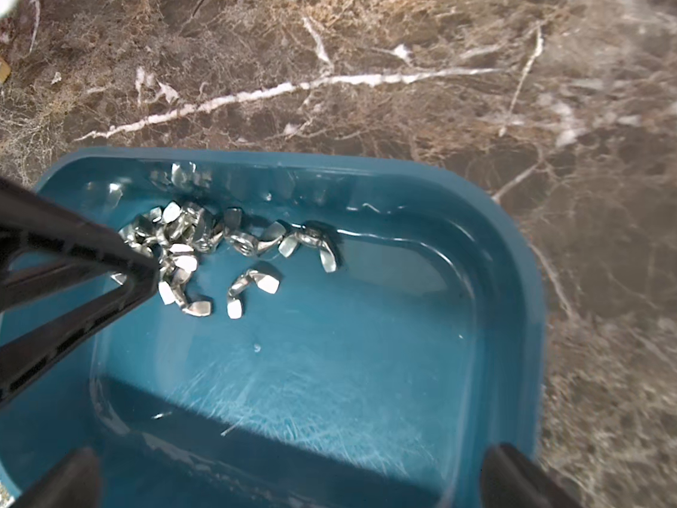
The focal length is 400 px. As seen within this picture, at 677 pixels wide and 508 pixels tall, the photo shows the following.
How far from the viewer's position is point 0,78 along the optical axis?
0.297 m

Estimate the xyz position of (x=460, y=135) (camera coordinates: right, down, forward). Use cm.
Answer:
(6.0, -5.6, 21.2)

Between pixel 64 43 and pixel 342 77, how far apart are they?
235mm

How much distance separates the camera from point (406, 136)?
21.8cm

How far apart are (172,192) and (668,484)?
260 millimetres

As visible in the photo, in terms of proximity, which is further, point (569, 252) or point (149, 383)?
point (149, 383)

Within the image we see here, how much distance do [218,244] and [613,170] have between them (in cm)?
19.8

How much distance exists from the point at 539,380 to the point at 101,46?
0.334 meters

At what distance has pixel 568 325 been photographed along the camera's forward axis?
0.193m

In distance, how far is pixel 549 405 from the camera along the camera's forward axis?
0.192 metres

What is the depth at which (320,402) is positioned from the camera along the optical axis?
210 millimetres

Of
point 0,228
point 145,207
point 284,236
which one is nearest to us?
point 0,228

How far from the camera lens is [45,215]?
101 millimetres

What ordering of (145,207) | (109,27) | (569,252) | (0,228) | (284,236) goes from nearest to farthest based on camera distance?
(0,228), (569,252), (284,236), (145,207), (109,27)

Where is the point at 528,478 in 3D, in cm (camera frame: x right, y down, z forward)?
(3.6, 4.1, 8.6)

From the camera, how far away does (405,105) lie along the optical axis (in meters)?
0.220

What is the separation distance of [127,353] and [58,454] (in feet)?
0.197

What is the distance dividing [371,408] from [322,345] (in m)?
0.037

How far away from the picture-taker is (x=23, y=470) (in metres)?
0.182

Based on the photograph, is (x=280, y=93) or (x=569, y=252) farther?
(x=280, y=93)

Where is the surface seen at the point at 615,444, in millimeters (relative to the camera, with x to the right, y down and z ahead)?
(111, 73, 185)

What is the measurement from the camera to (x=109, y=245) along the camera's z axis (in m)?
0.127

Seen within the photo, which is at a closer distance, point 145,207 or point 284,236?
point 284,236
